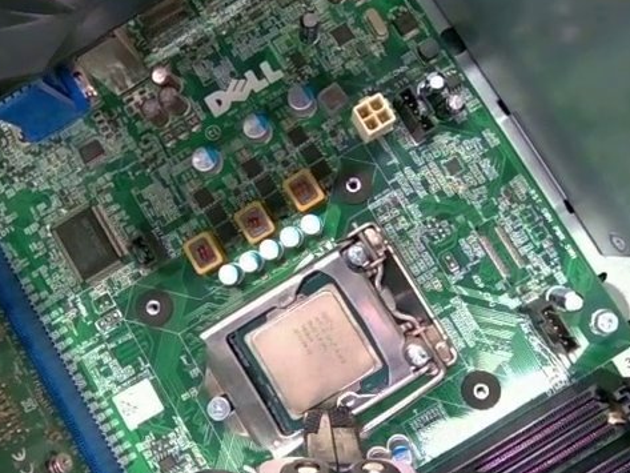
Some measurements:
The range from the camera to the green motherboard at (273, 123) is 0.172 m.
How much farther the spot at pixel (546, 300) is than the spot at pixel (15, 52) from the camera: 0.054 m.
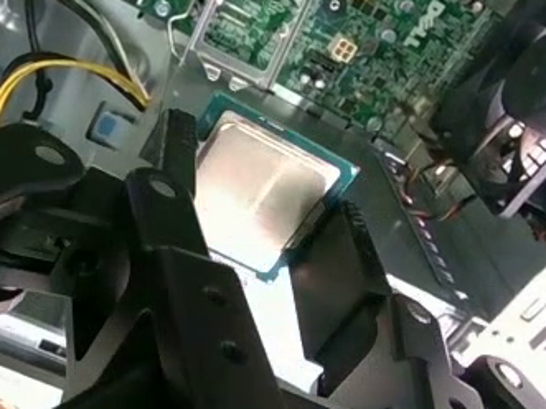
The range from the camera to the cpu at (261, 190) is 0.150 m.
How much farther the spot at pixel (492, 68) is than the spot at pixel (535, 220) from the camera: 0.056 m.
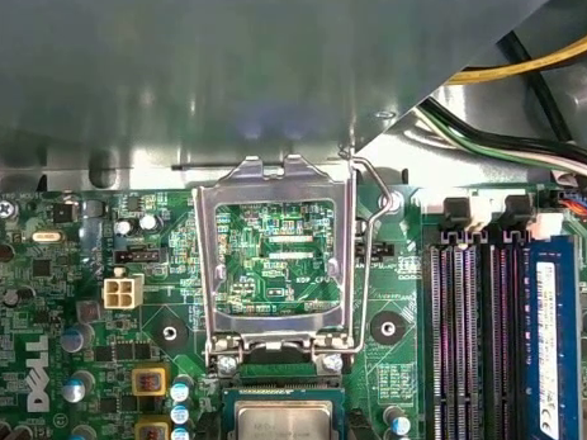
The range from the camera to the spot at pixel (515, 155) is 0.178 m.
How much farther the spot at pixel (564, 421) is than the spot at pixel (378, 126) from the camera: 0.032 m.
